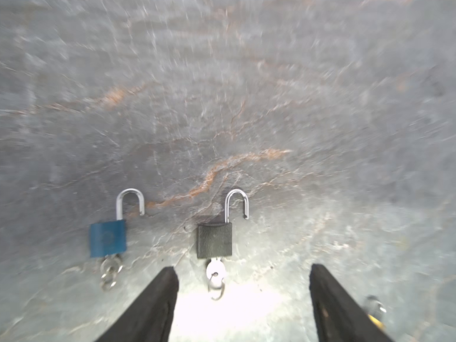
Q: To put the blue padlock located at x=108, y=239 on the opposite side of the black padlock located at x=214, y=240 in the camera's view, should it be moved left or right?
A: Right
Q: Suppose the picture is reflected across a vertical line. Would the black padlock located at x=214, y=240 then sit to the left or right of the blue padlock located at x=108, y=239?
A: Left
